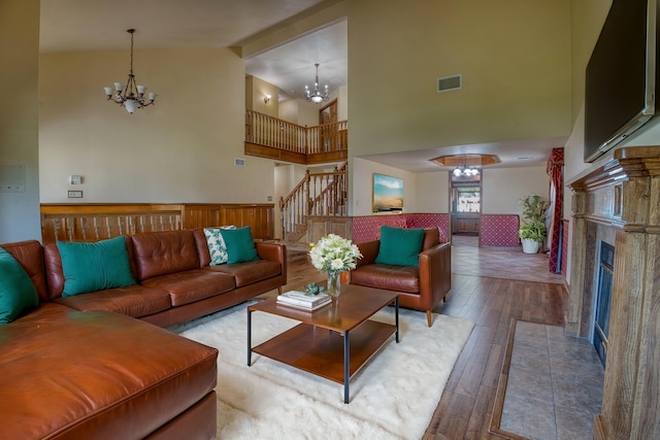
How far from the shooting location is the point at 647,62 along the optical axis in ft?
4.76

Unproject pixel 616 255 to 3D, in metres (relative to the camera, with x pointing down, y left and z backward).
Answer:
(0.17, -1.37, -1.52)

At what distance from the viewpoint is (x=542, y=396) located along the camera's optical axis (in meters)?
1.96

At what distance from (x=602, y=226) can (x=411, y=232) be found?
1706mm

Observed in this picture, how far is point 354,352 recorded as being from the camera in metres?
2.19

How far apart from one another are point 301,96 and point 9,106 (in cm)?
808

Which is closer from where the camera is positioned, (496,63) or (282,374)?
(282,374)

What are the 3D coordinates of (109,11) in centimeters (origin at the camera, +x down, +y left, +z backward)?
(-317, 336, -485)

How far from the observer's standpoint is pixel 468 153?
20.1 ft

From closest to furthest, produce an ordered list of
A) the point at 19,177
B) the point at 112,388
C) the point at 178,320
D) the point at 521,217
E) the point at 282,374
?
the point at 112,388 < the point at 282,374 < the point at 178,320 < the point at 19,177 < the point at 521,217

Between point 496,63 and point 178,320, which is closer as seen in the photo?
point 178,320

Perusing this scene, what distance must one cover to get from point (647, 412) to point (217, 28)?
7.81m

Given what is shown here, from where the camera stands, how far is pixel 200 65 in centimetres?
714

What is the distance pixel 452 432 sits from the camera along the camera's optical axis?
1654 mm

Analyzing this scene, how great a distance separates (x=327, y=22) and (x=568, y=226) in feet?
19.3

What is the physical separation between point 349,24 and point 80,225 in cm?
597

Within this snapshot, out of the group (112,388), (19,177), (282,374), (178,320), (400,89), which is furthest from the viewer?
(400,89)

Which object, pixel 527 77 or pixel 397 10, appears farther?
pixel 397 10

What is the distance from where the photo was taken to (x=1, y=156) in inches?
133

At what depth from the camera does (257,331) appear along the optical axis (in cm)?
288

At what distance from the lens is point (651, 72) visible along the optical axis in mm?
1440

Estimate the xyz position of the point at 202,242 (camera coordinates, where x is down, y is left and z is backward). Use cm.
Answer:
(26, 147, -368)

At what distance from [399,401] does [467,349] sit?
988 millimetres
